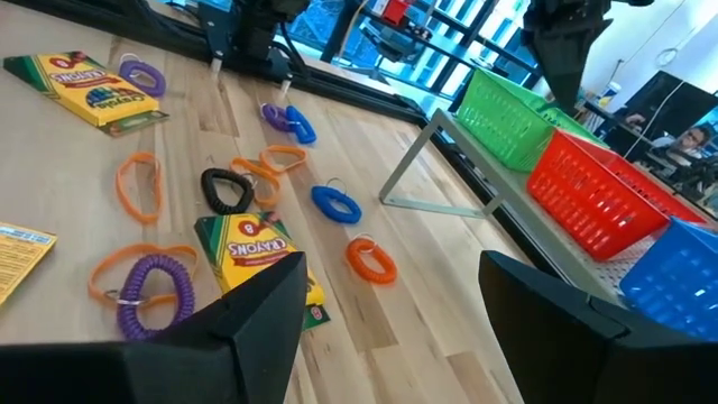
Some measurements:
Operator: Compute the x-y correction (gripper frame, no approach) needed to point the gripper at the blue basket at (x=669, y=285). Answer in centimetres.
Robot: right: 17.9 cm; down: 7.2 cm
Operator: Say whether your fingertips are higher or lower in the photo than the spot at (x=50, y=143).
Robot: lower
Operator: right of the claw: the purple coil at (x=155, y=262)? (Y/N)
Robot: N
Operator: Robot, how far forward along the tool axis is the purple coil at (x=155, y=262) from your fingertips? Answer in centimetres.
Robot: around 11.0 cm
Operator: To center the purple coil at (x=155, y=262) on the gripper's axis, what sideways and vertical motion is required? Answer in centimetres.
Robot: left: 15.0 cm; down: 6.5 cm
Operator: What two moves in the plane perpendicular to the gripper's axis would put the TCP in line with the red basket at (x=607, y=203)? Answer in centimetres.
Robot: right: 17.3 cm; down: 4.3 cm
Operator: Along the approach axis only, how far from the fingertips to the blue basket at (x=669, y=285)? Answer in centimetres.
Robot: around 9.5 cm
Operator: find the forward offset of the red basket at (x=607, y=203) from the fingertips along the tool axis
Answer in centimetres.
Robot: around 15.9 cm
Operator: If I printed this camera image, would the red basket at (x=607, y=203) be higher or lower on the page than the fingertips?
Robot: higher
